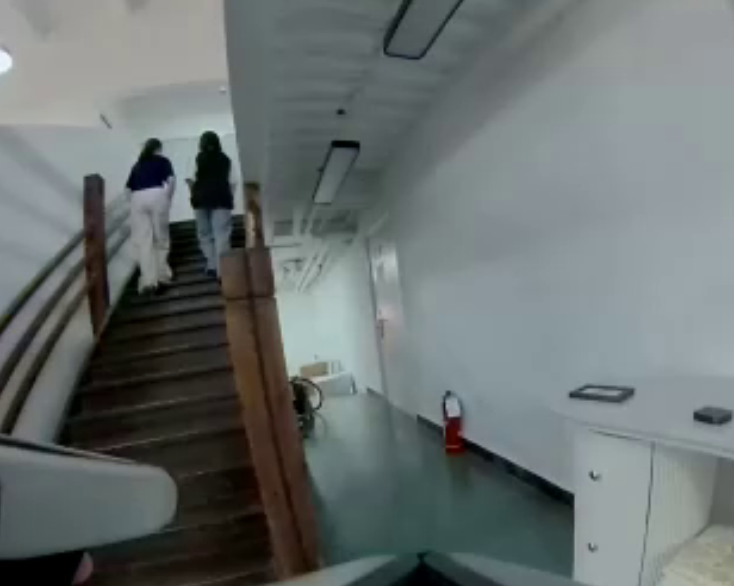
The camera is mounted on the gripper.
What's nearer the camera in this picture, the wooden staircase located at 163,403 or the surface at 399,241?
wooden staircase located at 163,403
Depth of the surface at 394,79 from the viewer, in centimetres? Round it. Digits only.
239
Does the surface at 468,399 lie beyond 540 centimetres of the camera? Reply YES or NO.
NO
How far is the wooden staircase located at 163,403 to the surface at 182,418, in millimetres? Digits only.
181
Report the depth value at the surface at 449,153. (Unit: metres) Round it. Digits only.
2.44
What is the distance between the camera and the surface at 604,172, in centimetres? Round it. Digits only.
125
